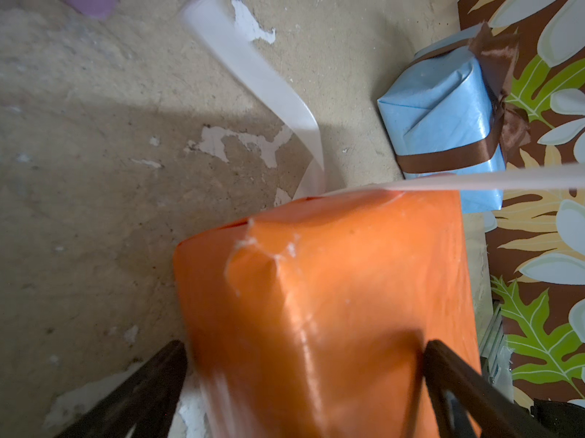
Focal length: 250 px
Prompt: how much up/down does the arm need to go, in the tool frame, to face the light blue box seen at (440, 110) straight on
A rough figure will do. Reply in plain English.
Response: I'd say 7 cm up.

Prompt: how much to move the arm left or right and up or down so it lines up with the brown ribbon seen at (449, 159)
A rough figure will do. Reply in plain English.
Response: I'd say 13 cm to the right and 3 cm up.

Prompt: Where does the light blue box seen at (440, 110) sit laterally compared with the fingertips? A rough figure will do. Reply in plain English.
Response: Just about 11 cm to the right.

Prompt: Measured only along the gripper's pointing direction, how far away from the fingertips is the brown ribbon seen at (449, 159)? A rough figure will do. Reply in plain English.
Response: 16 cm along the approach axis.

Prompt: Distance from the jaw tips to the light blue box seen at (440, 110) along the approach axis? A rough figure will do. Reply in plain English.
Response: 15 cm from the fingertips.

